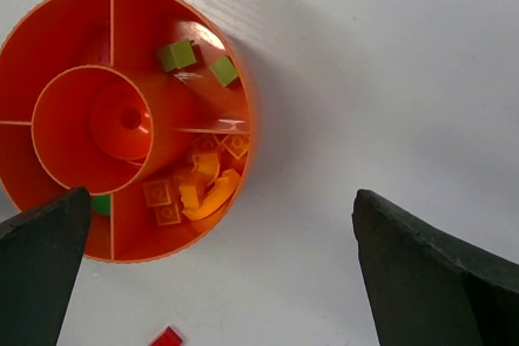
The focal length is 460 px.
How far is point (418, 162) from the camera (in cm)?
31.2
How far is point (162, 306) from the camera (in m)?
0.351
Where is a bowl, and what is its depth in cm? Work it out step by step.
Location: (27, 52)
Edge pixels: (6, 40), (235, 196)
Size in the image = sqrt((235 - 6)**2 + (196 - 40)**2) = 277 px
True size ~ 15.6 cm
Distance = focal length * true size / size in the image = 460 * 15.6 / 277 = 25.9 cm
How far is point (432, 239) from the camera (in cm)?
9.9
